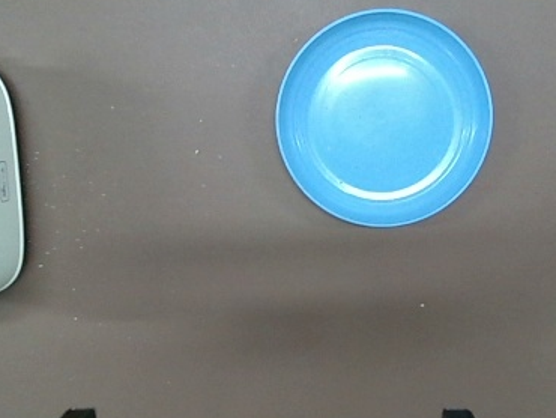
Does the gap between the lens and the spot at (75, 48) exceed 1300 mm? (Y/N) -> N
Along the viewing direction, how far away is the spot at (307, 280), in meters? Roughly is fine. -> 0.58 m
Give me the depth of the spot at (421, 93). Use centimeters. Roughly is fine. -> 53 cm
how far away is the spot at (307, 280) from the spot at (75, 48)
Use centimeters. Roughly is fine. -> 31 cm
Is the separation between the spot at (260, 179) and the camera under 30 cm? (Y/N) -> N
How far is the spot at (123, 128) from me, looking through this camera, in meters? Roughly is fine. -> 0.57 m
